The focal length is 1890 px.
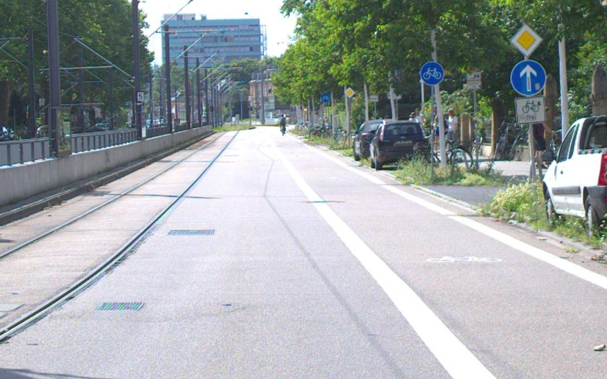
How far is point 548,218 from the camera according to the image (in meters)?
27.6

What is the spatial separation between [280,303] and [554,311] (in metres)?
2.27

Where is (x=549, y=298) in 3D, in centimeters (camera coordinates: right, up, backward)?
(211, -93, -1629)

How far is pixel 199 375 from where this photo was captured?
37.1ft

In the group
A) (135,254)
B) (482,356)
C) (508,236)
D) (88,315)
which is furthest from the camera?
(508,236)

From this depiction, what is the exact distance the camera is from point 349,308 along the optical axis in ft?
50.7

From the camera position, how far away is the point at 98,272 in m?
19.2

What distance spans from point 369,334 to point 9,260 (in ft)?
28.2

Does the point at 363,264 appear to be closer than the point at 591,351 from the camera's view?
No

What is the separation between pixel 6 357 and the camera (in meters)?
12.2

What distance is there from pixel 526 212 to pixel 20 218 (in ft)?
26.5

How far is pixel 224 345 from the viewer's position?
13.0 metres

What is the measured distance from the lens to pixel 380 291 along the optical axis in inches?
669

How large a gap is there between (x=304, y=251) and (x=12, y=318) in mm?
8640

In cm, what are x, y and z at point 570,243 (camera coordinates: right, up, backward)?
(332, -67, -2361)

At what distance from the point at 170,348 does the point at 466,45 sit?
119 ft

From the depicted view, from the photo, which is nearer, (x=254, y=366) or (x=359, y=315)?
(x=254, y=366)

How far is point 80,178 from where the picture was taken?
45.5 metres

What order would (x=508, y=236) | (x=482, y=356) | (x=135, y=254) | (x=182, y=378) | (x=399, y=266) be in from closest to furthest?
(x=182, y=378)
(x=482, y=356)
(x=399, y=266)
(x=135, y=254)
(x=508, y=236)

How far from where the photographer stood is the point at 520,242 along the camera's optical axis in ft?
78.2

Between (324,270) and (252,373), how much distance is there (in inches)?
321

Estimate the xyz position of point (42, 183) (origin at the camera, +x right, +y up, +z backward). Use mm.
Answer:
(-5292, 112, -38173)

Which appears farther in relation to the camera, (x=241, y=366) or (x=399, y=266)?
(x=399, y=266)
